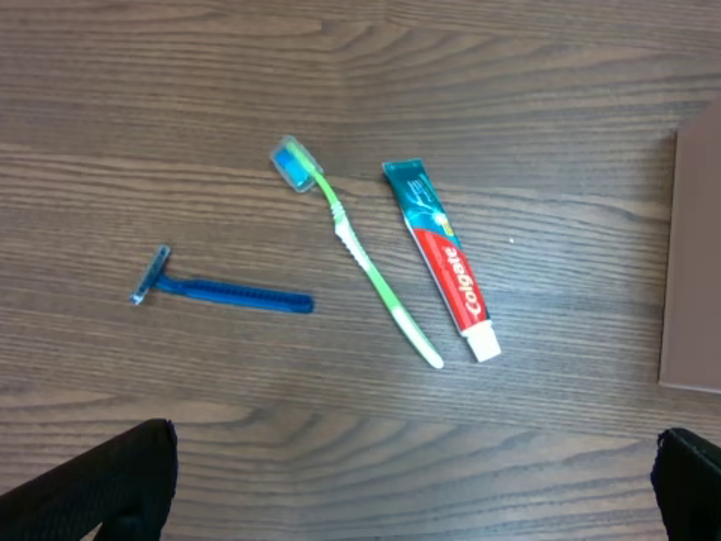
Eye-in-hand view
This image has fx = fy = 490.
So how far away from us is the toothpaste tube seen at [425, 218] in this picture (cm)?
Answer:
The depth is 32.1 cm.
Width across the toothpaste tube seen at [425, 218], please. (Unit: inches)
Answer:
roughly 0.9 in
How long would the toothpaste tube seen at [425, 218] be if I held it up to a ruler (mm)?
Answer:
It's 143 mm long.
